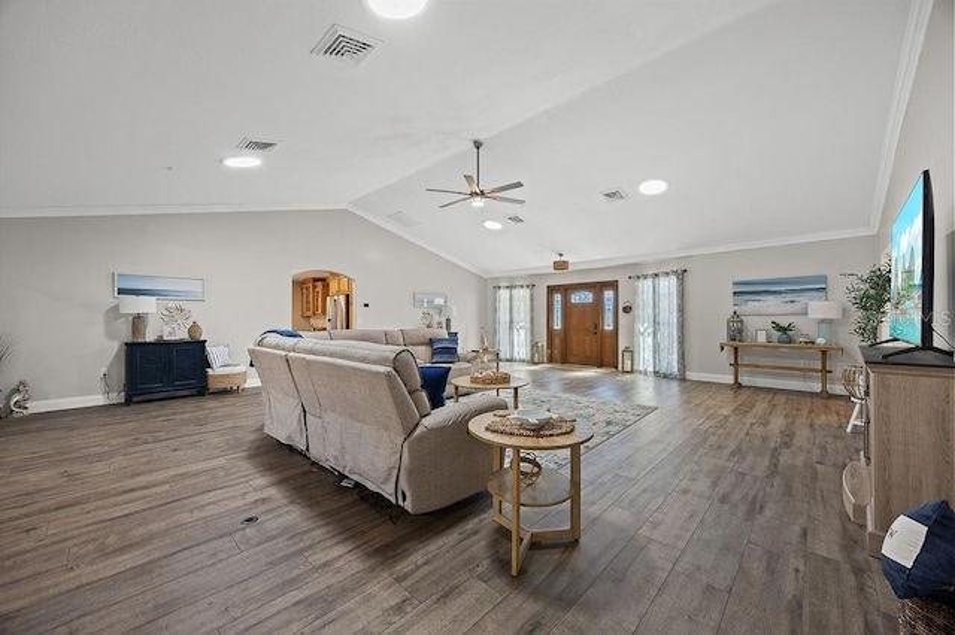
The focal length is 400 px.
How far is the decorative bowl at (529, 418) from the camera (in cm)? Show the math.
Edges: (508, 417), (554, 417)
Physical span ≈ 24.3 cm
Span in the image = 554 - 508 = 46 px
Depth = focal length × physical span / span in the image = 400 × 24.3 / 46 = 211.3 cm
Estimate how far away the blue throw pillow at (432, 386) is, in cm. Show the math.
Edges: (434, 364), (434, 409)
Physical span ≈ 34.2 cm
Span in the image = 409 - 364 = 45 px
Depth = focal length × physical span / span in the image = 400 × 34.2 / 45 = 304.0 cm
